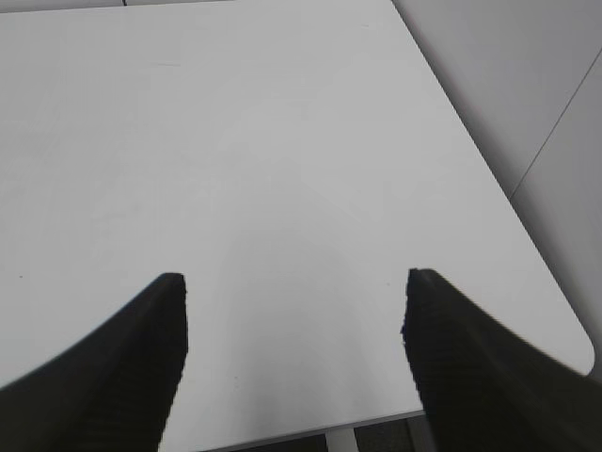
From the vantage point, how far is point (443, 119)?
0.524 meters

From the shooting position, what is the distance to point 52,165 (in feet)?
1.506

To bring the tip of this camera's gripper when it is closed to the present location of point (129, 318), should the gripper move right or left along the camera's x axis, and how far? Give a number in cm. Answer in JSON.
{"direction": "left", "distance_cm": 3.3}

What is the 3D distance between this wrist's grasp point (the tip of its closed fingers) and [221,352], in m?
0.253

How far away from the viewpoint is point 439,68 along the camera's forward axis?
602 mm

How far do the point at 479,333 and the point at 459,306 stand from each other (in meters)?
0.010

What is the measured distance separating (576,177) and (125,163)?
41.6cm

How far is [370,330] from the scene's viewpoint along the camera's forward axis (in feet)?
1.205

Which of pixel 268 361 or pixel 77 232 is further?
pixel 77 232

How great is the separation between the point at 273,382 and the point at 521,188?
312 mm

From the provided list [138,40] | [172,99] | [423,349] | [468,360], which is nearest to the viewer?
[468,360]

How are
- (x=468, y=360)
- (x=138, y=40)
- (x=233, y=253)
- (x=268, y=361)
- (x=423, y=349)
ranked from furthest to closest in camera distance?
1. (x=138, y=40)
2. (x=233, y=253)
3. (x=268, y=361)
4. (x=423, y=349)
5. (x=468, y=360)

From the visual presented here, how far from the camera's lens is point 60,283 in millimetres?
381

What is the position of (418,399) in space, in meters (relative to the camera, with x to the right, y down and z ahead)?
(0.084, 0.139, 0.338)

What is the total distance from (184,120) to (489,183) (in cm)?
32.7

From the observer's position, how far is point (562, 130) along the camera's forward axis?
1.331 feet

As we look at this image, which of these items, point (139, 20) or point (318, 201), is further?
point (139, 20)

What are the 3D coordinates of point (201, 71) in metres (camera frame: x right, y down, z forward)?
(-0.122, -0.166, 0.559)

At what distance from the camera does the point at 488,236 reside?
1.404 ft

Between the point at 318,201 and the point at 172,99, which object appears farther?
the point at 172,99

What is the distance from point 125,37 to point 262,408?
1.598 feet

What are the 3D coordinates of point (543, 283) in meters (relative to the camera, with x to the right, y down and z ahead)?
(0.207, 0.065, 0.401)

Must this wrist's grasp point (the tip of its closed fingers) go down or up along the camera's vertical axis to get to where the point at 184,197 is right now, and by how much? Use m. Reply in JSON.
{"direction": "up", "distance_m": 0.037}

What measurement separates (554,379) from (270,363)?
0.974 feet

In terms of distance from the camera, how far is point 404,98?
0.543 m

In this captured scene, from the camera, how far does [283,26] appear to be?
0.622 meters

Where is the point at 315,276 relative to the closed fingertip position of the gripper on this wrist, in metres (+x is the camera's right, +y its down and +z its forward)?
(0.012, 0.032, 0.273)
